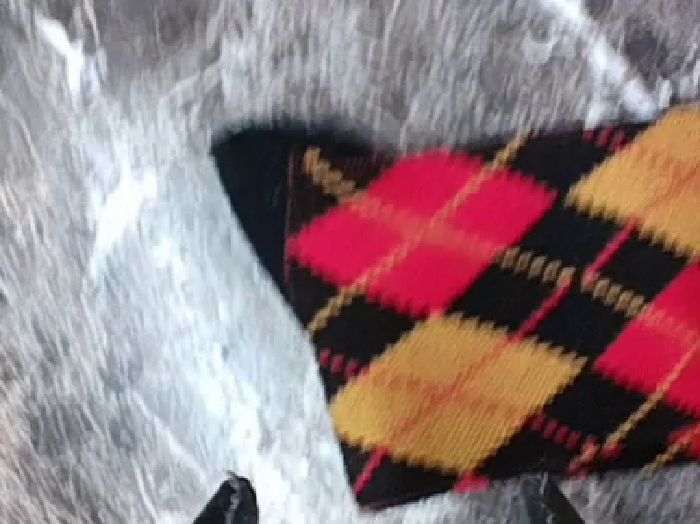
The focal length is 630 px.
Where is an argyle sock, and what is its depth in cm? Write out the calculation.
Pixel: (575, 300)
Opposite edges: (547, 132), (592, 470)
Span in pixels = √((592 − 547)² + (470 − 132)²) = 341 px
Actual span ≈ 9.0 cm
Depth = focal length × actual span ÷ span in pixels = 630 × 9.0 ÷ 341 = 16.6 cm
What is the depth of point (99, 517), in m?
0.162
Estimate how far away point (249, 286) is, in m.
0.165
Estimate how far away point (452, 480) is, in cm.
15.8
